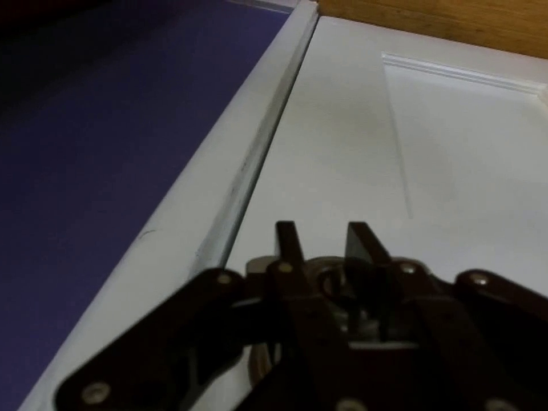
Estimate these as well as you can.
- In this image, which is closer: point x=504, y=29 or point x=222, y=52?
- Point x=222, y=52
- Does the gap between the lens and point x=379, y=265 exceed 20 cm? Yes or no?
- No
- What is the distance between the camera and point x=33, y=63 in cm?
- ~45.1 cm
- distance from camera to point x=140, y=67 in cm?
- ~49.8 cm
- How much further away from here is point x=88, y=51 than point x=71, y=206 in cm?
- ~23.2 cm
